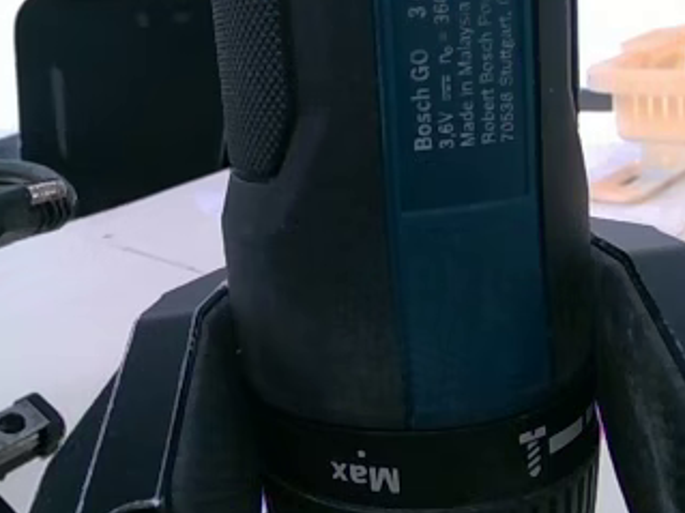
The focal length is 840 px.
Guess how far the black-and-blue barrel at column 452, row 106 is from the lens. Give it in millimetres. about 68 millimetres
How much distance separates the camera from the surface at column 284, row 292? Give it in millimetres. about 76 millimetres
Find the distance between the surface at column 516, row 179 and the camera. Give it in millimetres. about 71 millimetres
